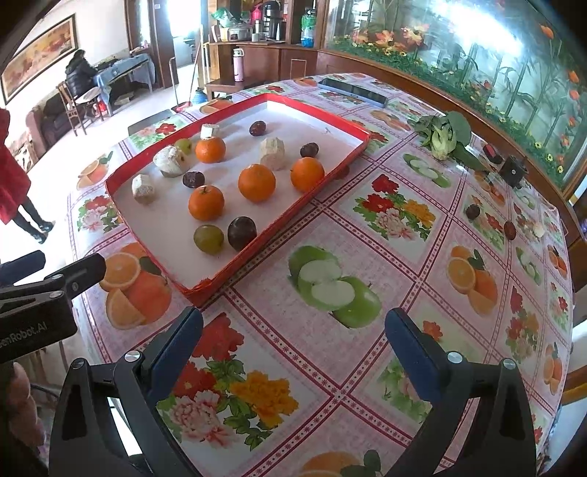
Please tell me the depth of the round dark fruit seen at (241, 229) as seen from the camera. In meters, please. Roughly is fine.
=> 0.17 m
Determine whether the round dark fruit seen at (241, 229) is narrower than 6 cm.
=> yes
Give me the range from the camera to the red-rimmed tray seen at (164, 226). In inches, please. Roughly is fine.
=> 8 in
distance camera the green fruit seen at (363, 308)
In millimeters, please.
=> 169 mm
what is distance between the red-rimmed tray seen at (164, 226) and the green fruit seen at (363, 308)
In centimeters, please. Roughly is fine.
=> 19 cm
